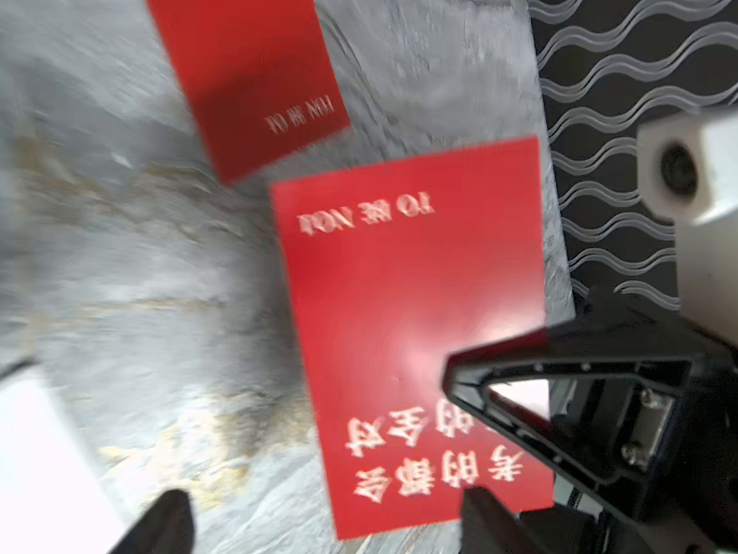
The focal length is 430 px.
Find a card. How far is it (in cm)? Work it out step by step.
Pixel: (414, 239)
Opposite edges: (303, 359), (543, 322)
Size in pixels = √((543 − 303)² + (359 − 322)²) = 243 px
Physical size ≈ 9.5 cm
Distance from the camera = focal length × physical size / size in pixels = 430 × 9.5 / 243 = 16.8 cm
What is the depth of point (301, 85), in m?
0.226
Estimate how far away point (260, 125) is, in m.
0.209
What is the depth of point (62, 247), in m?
0.150
